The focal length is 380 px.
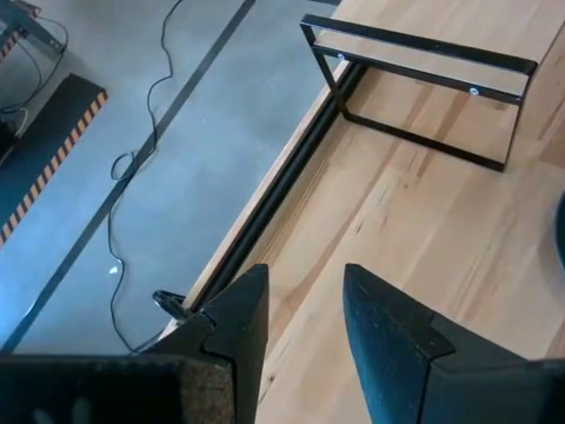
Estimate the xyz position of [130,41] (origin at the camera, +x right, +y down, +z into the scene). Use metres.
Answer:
(-0.935, -1.043, 2.316)

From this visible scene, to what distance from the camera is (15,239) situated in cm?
204.0

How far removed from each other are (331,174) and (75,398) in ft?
1.54

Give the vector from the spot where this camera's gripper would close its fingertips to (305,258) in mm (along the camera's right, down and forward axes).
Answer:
(19, 37, 355)

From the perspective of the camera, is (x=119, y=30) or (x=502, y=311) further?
(x=119, y=30)

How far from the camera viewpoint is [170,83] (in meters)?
2.03

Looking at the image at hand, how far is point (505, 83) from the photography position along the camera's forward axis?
297mm

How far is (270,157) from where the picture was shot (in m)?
1.60

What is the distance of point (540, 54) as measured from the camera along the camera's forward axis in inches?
11.60

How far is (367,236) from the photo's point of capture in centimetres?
44.6

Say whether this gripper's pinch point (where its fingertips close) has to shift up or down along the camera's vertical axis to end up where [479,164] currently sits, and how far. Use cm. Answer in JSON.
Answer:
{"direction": "up", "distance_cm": 7.3}

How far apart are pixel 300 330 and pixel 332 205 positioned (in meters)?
0.15

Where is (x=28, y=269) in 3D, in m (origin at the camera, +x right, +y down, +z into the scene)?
(-1.305, 0.293, 1.923)

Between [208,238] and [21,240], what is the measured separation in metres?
1.20

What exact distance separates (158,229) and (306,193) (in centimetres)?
133.5

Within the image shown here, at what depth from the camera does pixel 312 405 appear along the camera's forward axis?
0.40 m

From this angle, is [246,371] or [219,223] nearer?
[246,371]

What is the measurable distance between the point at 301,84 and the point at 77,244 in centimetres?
132.5

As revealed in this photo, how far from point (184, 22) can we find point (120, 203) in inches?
44.06

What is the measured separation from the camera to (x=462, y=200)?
1.384ft

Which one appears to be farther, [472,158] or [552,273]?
[472,158]

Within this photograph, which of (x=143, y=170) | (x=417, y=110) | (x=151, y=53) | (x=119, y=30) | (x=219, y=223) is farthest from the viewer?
(x=119, y=30)

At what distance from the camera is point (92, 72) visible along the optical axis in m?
2.35

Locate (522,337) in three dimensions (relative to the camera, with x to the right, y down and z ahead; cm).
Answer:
(22.4, 11.7, 35.6)

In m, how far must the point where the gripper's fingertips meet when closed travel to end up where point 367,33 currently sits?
0.28

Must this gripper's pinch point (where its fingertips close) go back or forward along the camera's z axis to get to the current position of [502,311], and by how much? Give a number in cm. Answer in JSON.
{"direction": "forward", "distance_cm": 26.0}

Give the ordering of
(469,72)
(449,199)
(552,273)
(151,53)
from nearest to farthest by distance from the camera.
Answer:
(469,72) < (552,273) < (449,199) < (151,53)
